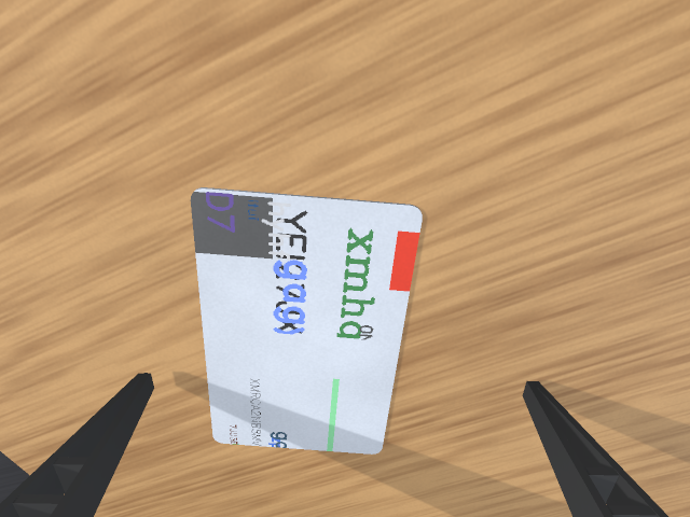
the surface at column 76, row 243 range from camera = 109 mm
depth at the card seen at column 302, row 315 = 117 mm
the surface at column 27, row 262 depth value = 112 mm
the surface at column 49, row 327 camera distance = 122 mm
